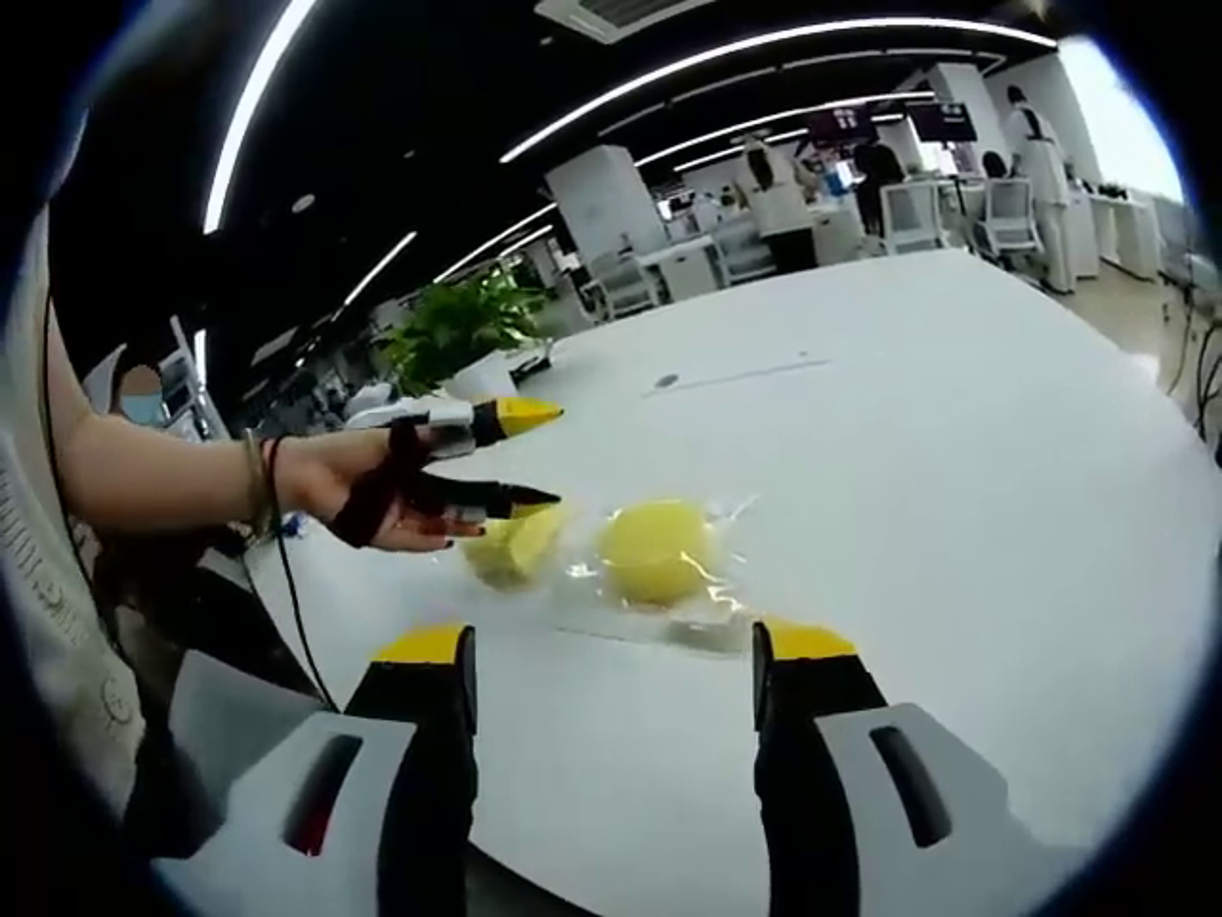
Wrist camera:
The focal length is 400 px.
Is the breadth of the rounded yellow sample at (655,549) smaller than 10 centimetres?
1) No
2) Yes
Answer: 2
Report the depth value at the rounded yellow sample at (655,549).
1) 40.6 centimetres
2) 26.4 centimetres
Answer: 2
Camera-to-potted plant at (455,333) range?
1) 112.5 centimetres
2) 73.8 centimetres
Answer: 2
